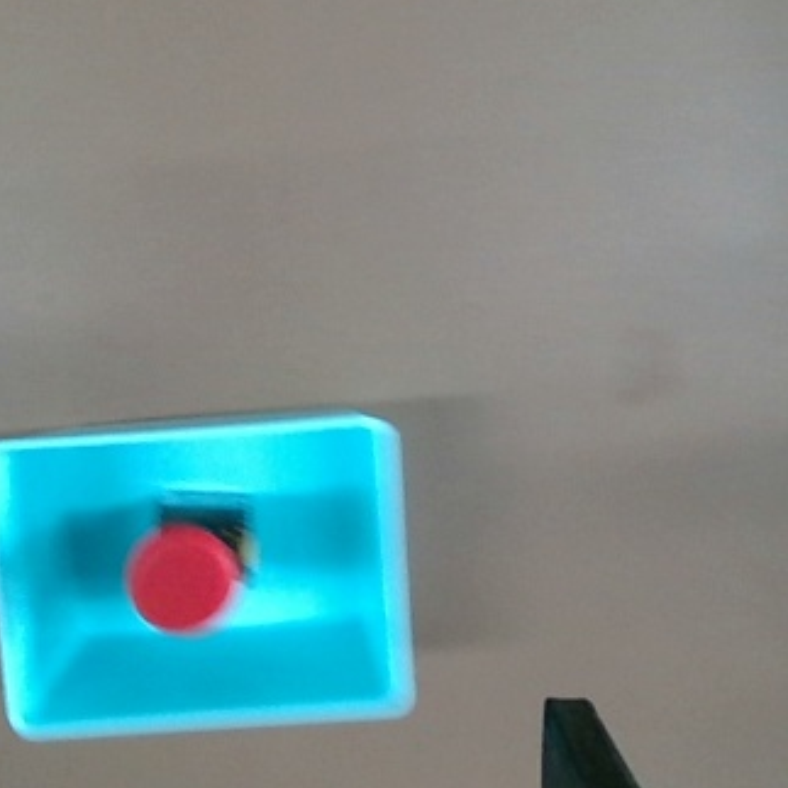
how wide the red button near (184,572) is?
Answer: 4 centimetres.
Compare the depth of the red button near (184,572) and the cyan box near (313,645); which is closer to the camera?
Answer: The red button.
